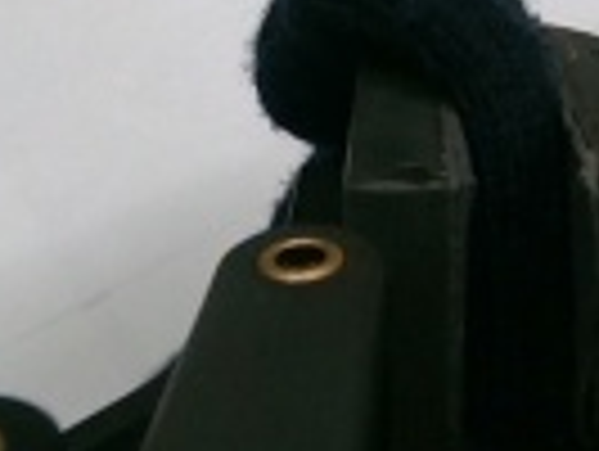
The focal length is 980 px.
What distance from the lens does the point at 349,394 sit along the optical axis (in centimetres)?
6.5

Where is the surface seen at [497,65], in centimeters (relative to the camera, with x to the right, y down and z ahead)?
(2.0, -1.6, 9.7)

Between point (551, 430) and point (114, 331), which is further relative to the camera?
point (114, 331)

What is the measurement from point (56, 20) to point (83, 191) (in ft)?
0.161

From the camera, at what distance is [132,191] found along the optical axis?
220 millimetres

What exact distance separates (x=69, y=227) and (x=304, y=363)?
6.12 inches

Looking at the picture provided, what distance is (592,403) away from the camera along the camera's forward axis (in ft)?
0.296

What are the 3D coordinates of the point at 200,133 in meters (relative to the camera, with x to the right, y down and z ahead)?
(-0.022, -0.021, 0.226)

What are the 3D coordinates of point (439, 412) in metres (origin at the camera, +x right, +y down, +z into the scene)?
(0.013, 0.017, 0.089)

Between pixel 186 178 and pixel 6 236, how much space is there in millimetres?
39

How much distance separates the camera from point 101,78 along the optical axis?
0.768 feet

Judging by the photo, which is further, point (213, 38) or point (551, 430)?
point (213, 38)

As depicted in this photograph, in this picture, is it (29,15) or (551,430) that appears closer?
(551,430)

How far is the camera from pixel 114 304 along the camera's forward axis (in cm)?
20.7

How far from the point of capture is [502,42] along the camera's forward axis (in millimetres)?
98

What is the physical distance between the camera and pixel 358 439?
6.2cm

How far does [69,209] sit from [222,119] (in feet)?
0.127

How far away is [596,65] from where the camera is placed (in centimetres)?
10.7

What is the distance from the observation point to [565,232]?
0.094 m

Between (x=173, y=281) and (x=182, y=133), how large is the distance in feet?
0.121
